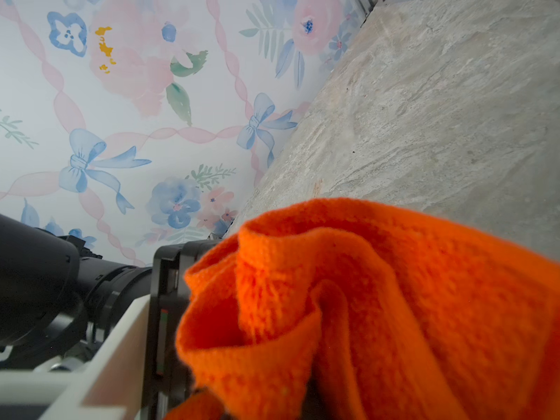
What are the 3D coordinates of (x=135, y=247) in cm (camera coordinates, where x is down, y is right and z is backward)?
(9.8, -40.3, -65.0)

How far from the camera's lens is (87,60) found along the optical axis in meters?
0.434

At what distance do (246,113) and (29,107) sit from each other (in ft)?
1.382

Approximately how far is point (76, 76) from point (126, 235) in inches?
13.88

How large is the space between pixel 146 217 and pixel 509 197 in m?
0.709

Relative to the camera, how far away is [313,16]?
569mm

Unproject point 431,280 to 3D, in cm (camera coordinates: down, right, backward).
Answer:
(1.8, 4.1, -6.4)

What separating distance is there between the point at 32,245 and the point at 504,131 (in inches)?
17.65

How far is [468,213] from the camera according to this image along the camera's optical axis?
0.928 feet

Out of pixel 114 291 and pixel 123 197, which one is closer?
pixel 114 291

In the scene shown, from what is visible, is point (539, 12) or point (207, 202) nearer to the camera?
point (539, 12)

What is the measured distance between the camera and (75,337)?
143 millimetres

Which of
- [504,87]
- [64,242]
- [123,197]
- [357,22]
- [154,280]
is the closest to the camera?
[154,280]

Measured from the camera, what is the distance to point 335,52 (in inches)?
24.76

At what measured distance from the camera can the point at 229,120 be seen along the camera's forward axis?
23.42 inches

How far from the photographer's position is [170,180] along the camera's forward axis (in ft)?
1.973

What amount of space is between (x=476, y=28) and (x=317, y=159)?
1.009 ft

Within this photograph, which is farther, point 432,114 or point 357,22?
point 357,22

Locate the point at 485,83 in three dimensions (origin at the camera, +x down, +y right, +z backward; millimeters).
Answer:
(-160, 279, -322)

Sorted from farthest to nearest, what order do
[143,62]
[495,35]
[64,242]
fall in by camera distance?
[143,62] > [495,35] > [64,242]

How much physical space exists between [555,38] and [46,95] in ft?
2.554

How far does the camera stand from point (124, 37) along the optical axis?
0.442 meters

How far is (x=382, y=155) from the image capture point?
1.307 ft
